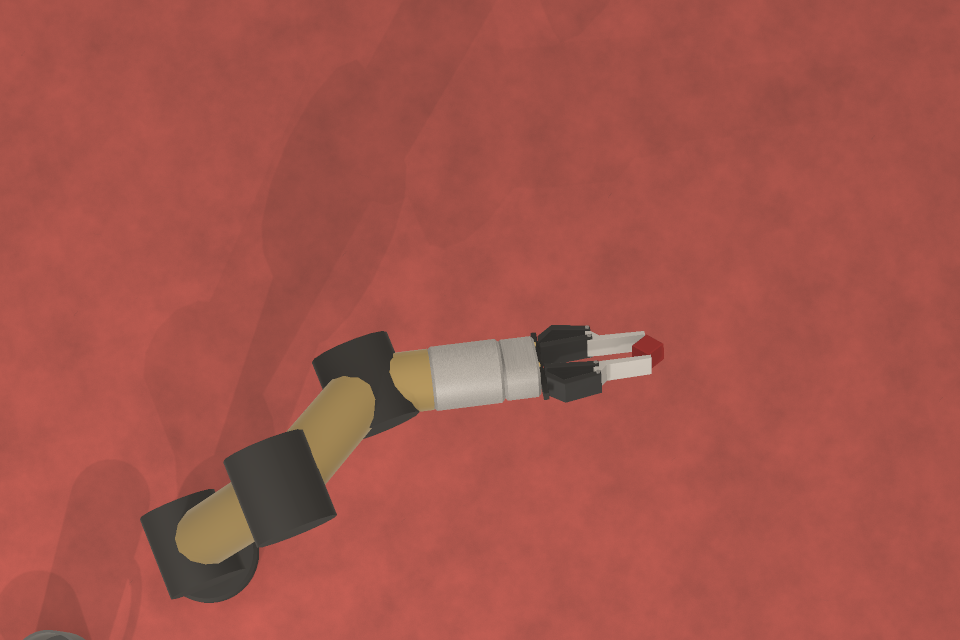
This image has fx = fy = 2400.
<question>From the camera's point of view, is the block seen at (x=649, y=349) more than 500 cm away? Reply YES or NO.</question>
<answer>NO.</answer>
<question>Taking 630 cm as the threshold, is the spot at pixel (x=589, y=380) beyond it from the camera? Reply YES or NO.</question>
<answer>NO.</answer>
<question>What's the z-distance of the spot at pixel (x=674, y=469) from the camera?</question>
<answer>Approximately 280 cm.</answer>
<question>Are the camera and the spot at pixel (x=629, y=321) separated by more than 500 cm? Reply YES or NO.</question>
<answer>NO.</answer>
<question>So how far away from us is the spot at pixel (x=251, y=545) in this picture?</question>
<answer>Approximately 275 cm.</answer>
